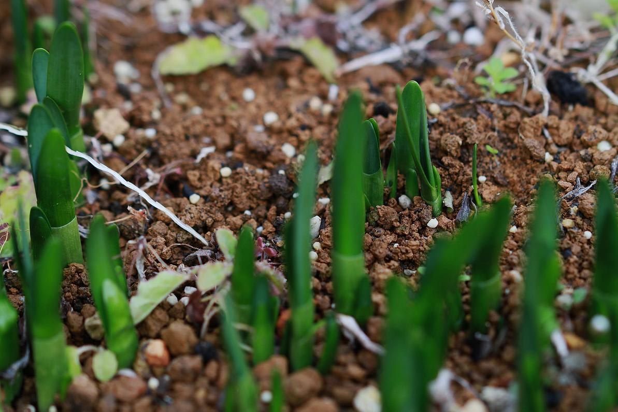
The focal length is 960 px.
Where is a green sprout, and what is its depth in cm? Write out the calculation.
Position in the image: (349, 214)
Opposite edges: (347, 314), (351, 93)
Size in the image = sqrt((351 - 347)^2 + (314 - 93)^2) = 221 px
True size: about 7.5 cm
Depth = focal length * true size / size in the image = 960 * 7.5 / 221 = 32.6 cm
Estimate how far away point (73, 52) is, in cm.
39.8
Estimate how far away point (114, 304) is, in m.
0.339
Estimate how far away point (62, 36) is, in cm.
39.5
